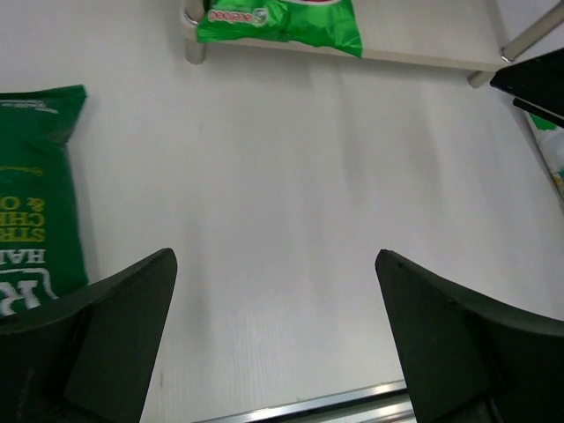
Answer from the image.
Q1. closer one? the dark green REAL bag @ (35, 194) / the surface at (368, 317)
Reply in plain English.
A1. The dark green REAL bag @ (35, 194) is nearer.

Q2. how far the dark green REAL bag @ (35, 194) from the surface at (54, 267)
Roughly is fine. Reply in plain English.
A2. About 6 cm, straight-line.

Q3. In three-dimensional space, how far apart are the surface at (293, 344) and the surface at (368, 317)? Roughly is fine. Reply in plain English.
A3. Roughly 10 cm in a straight line.

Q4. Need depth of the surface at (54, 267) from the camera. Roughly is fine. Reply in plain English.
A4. Estimated at 28 cm.

